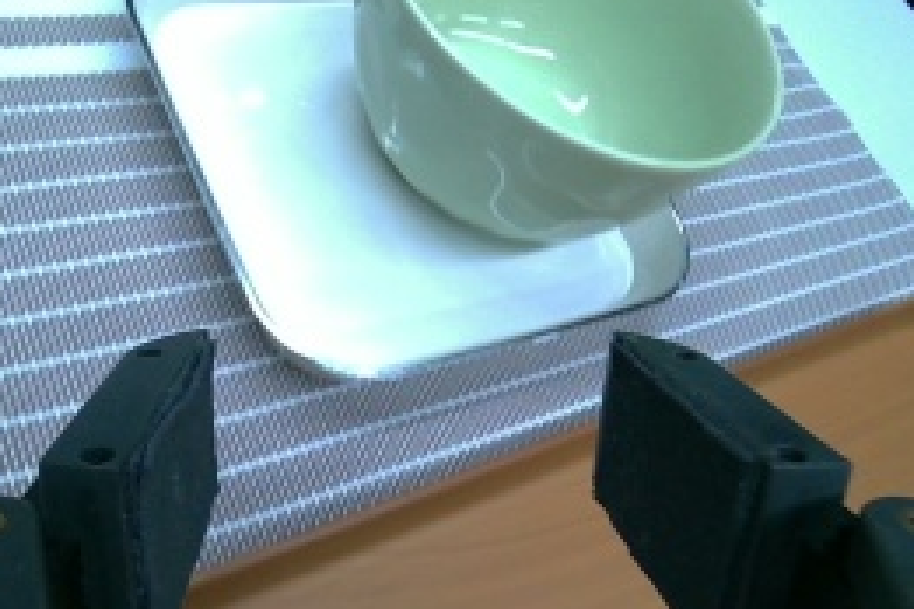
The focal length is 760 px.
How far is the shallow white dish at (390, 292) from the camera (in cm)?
22.5
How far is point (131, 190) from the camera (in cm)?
20.5
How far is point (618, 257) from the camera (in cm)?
25.4
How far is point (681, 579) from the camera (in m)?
0.088
